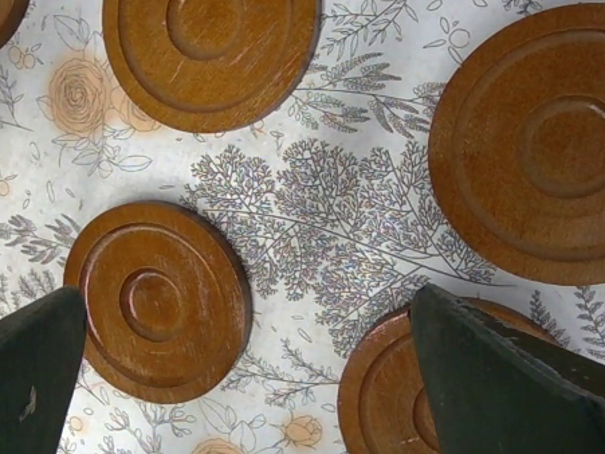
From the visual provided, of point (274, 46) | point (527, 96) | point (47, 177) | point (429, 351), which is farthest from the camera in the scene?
point (47, 177)

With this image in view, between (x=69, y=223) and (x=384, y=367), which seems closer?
(x=384, y=367)

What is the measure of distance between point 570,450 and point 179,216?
23.4cm

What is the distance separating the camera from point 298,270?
288 millimetres

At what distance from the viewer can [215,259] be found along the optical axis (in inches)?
11.31

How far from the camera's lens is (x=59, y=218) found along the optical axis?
1.052ft

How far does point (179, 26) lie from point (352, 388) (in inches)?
7.61

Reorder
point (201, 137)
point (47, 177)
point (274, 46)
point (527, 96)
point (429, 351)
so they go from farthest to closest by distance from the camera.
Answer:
point (47, 177)
point (201, 137)
point (274, 46)
point (527, 96)
point (429, 351)

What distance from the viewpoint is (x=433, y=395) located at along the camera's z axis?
13.5 cm

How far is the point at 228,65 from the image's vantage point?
0.27 metres

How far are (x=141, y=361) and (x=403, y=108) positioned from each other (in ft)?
0.62

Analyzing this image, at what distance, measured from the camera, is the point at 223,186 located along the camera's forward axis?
0.29m

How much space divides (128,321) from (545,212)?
0.21 metres

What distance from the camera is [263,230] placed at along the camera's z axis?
289 millimetres

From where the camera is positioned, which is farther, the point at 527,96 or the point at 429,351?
the point at 527,96

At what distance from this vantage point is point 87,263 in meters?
0.31

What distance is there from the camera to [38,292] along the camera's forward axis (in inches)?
13.13

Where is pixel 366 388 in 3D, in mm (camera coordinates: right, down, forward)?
(30, 76, 278)

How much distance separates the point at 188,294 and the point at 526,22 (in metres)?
0.20

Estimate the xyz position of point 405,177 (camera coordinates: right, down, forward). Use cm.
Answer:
(4.6, -2.2, 26.7)

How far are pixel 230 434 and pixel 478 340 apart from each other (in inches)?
9.27

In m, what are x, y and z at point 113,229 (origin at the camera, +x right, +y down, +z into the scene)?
(-0.100, 0.001, 0.300)

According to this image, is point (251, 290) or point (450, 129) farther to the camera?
point (251, 290)
